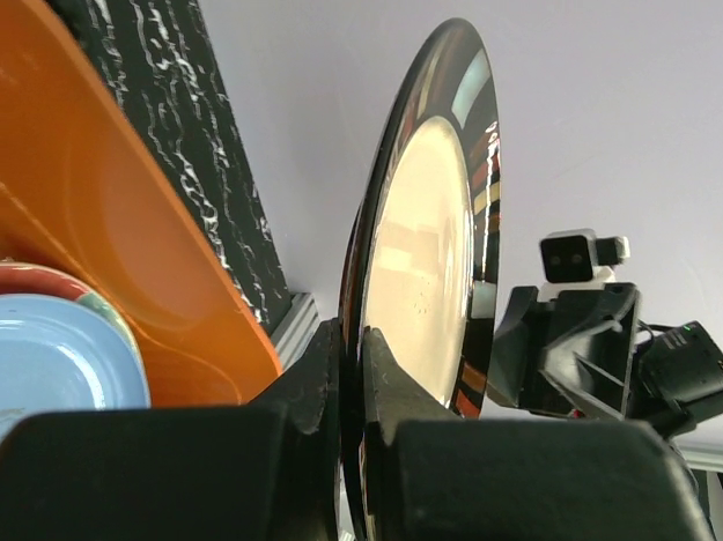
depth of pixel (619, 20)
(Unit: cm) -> ~46.3 cm.
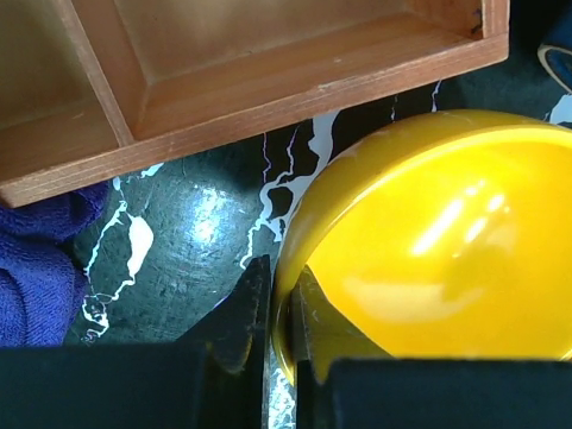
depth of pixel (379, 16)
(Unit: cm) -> ~14.0 cm.
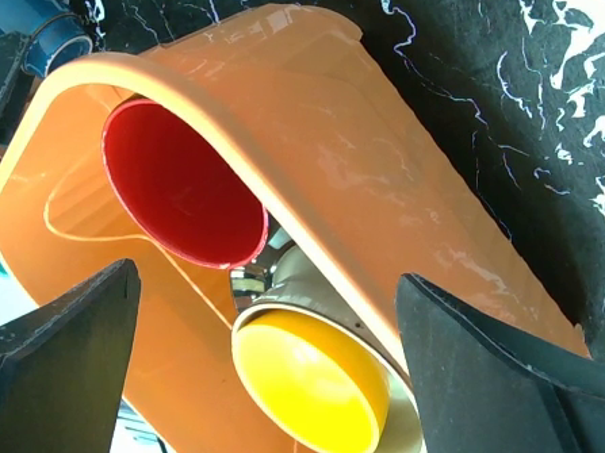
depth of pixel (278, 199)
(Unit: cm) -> ~19.3 cm.
